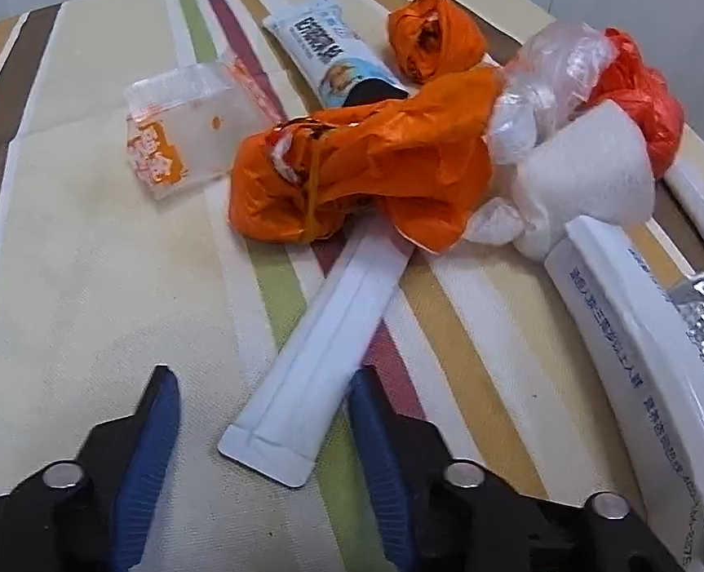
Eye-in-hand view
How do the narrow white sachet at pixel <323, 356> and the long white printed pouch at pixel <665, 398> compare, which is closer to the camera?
long white printed pouch
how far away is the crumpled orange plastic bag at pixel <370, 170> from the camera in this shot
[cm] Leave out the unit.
12.2
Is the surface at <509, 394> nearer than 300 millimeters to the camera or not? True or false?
True.
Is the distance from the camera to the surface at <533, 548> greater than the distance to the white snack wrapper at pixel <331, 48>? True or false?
False.
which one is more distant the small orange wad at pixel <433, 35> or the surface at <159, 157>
small orange wad at pixel <433, 35>
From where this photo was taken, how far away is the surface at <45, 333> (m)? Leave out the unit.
0.131
